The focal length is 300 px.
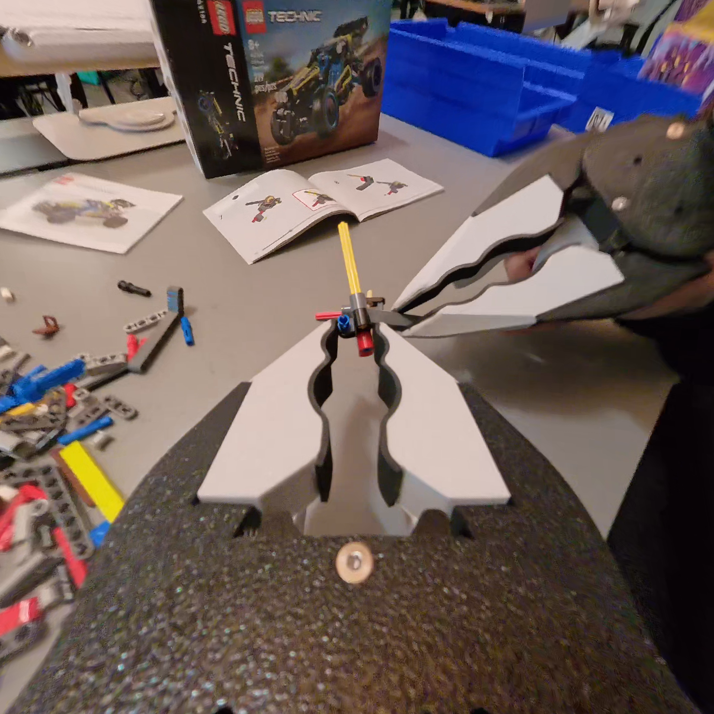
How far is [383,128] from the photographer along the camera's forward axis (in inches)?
19.28

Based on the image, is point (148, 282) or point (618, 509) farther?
point (148, 282)

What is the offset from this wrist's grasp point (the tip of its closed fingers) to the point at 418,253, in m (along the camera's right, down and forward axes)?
(0.060, -0.087, 0.140)

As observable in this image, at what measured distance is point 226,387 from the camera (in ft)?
0.64

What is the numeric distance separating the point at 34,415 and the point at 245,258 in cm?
17.8

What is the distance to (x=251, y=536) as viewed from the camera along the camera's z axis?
6.1 cm

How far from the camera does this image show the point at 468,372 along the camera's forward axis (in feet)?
0.70

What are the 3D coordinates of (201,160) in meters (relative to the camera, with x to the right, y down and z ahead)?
(-0.170, -0.215, 0.327)

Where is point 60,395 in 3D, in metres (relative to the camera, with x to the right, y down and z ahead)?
(-0.175, 0.023, 0.177)

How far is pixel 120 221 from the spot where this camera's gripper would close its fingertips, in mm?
286

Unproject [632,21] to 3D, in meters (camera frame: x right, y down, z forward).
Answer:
(3.095, -3.772, 3.367)

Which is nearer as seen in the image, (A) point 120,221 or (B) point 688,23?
(A) point 120,221

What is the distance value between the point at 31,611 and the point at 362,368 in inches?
7.35

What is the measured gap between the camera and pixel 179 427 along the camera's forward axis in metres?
0.18

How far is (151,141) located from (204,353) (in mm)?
368

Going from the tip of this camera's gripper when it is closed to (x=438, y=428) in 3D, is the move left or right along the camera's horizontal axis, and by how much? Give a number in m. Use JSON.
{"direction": "right", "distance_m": 0.022}

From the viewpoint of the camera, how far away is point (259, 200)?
11.88 inches

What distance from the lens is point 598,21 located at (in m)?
0.81

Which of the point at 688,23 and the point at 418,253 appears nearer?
the point at 418,253

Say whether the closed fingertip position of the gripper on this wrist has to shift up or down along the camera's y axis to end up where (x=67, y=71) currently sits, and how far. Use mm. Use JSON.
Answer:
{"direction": "up", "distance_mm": 259}

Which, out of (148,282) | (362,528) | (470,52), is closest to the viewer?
(362,528)

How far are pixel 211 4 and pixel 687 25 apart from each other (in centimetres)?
74.9

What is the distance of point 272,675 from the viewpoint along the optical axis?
0.04m

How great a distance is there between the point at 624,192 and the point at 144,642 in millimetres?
214

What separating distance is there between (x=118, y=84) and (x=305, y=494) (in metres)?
3.13

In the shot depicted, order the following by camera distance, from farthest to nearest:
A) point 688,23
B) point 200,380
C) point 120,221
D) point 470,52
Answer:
point 688,23 → point 470,52 → point 120,221 → point 200,380

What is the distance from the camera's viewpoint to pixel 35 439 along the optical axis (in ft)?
0.52
